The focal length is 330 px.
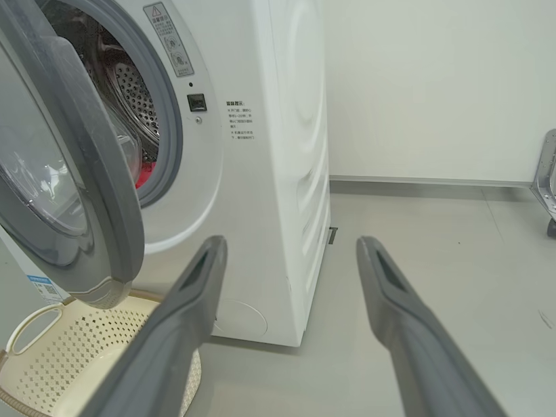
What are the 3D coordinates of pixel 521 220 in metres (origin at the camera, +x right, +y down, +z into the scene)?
(0.669, 0.032, 0.914)

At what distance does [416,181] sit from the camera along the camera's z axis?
40.05 inches

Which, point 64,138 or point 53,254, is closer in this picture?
point 64,138

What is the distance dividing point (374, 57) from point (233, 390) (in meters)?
0.821

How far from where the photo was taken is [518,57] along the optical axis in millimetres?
786

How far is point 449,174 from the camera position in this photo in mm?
976

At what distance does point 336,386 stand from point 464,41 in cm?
80.3

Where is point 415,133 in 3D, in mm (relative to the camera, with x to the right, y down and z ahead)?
(374, -205, 939)

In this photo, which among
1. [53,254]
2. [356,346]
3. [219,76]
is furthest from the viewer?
[356,346]

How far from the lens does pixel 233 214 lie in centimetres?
47.1

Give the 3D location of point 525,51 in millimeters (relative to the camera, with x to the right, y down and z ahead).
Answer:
(558, -355, 777)

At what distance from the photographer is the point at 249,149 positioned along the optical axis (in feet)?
1.368

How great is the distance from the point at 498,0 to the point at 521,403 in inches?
31.41

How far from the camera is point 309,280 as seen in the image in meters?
0.652

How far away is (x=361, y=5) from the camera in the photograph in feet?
2.689

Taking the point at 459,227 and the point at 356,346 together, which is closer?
the point at 356,346

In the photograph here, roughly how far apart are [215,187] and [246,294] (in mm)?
194

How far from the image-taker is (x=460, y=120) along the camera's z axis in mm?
891

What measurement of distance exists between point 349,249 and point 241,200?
0.497 metres

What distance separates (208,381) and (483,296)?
0.588 m

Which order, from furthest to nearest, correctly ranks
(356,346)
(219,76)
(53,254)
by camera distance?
(356,346) → (53,254) → (219,76)

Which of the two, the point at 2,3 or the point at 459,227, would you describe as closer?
the point at 2,3

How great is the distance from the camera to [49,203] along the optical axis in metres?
0.546
